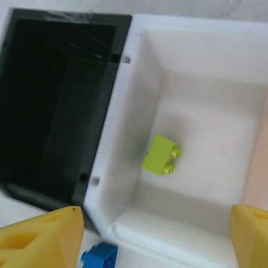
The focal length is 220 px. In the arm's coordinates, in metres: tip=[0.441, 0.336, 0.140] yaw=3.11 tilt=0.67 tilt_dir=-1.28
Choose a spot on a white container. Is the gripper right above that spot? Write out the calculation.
White container: pixel (216, 100)
Going straight down, the gripper lands at: (186, 192)
Gap right in the image ≈ 0.032 m
Gap up in the image ≈ 0.085 m
Image right, in the arm's axes = (cos(yaw), sin(yaw)) = (cos(3.11), sin(3.11)) = (-1.000, 0.032)
Image up, in the arm's axes = (-sin(yaw), cos(yaw)) = (-0.032, -1.000)
Move = gap right * image right + gap up * image up = 0.032 * (-1.000, 0.032) + 0.085 * (-0.032, -1.000) = (-0.035, -0.084) m
Goal = tip + move = (0.441, 0.336) + (-0.035, -0.084) = (0.406, 0.252) m
Distance to move = sqrt((-0.035)^2 + (-0.084)^2) = 0.091 m
Lined up (within 0.02 m)? 0.091 >= 0.02, so no
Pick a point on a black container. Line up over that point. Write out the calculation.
Black container: pixel (49, 100)
Going straight down, the gripper lands at: (186, 192)
Gap right in the image ≈ -0.144 m
Gap up in the image ≈ 0.097 m
Image right, in the arm's axes = (cos(yaw), sin(yaw)) = (cos(3.11), sin(3.11)) = (-1.000, 0.032)
Image up, in the arm's axes = (-sin(yaw), cos(yaw)) = (-0.032, -1.000)
Move = gap right * image right + gap up * image up = -0.144 * (-1.000, 0.032) + 0.097 * (-0.032, -1.000) = (0.141, -0.102) m
Goal = tip + move = (0.441, 0.336) + (0.141, -0.102) = (0.582, 0.234) m
Distance to move = sqrt(0.141^2 + (-0.102)^2) = 0.174 m
Lined up before the move (within 0.02 m)? 0.174 >= 0.02, so no
